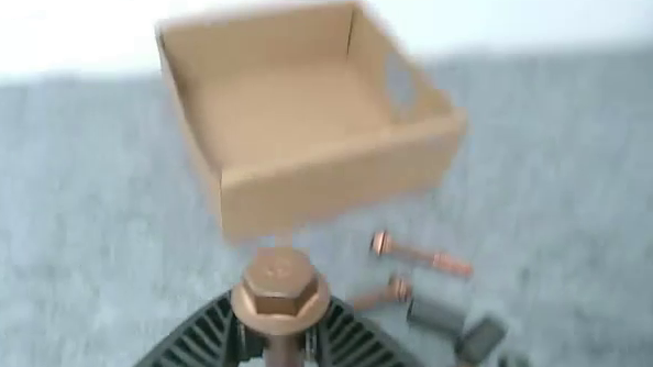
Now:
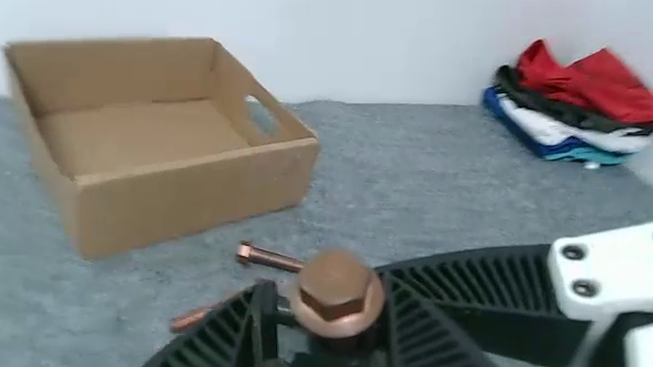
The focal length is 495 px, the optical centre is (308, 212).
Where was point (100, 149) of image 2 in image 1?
[242, 129]
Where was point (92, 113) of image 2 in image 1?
[235, 89]
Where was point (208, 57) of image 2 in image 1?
[347, 25]
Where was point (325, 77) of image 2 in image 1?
[476, 29]
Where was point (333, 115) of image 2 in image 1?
[482, 75]
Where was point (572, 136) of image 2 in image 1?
out of view
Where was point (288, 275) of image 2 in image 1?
[424, 268]
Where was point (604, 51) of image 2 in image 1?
out of view
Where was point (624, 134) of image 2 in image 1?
out of view
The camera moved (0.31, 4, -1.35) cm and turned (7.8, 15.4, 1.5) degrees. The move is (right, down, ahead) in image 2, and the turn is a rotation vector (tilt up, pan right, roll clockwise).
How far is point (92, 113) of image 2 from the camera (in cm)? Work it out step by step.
In image 1: (235, 89)
Lens distortion: small
Without the rotation = (235, 89) rotated by (-7.8, -15.4, -1.5) degrees = (91, 156)
Disparity in y = 156 - 113 = 43 px
Pixels from centre = 156 - 212 = -56 px
Depth = (focal length · move down - pixels from centre · move ahead) / disparity = (495 · 4 - (-56) · (-1.35)) / 43 = (1980 - 75.6) / 43 = 1904.4 / 43 = 44.3 cm
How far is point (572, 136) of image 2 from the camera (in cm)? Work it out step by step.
In image 1: out of view, so can't triangulate
Estimated depth ≈ 59.9 cm
